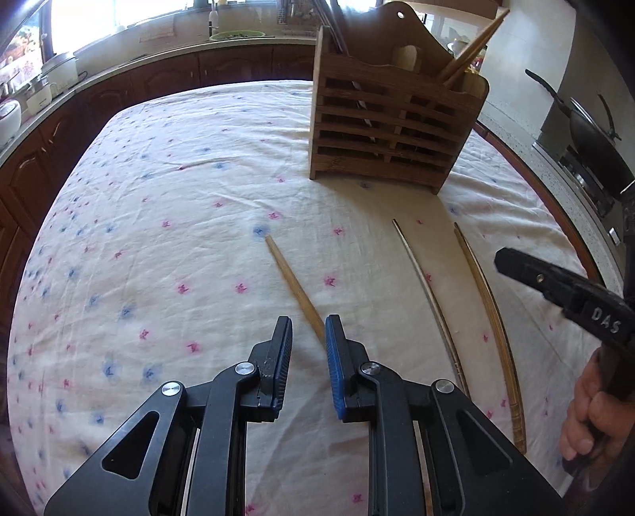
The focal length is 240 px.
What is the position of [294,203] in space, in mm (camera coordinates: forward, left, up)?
(195, 9, 47)

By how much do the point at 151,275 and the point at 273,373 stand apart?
4.72 inches

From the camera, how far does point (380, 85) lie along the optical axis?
5.61 inches

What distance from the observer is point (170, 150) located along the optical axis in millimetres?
233

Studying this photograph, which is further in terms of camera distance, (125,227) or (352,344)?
(125,227)

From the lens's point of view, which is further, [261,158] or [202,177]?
[261,158]

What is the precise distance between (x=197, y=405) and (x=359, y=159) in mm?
210

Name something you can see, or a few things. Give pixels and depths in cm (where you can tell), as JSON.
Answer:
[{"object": "wok", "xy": [595, 135]}, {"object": "flowered tablecloth", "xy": [179, 191], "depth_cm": 19.3}, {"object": "slatted wooden holder", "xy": [397, 127], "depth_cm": 17.2}, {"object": "metal chopstick", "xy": [425, 282], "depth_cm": 16.4}, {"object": "light wooden chopstick", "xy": [292, 282], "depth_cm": 15.4}]

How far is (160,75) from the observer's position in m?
0.756

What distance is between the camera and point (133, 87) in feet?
2.425

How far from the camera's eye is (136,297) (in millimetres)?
134

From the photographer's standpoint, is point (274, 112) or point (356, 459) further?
point (274, 112)

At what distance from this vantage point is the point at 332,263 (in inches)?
6.52

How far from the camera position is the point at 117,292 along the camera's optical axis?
134 millimetres

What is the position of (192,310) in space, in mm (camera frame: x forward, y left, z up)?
(136, 68, -30)

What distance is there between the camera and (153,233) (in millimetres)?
165

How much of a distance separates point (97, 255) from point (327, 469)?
0.221 meters

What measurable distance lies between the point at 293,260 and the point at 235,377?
100 millimetres
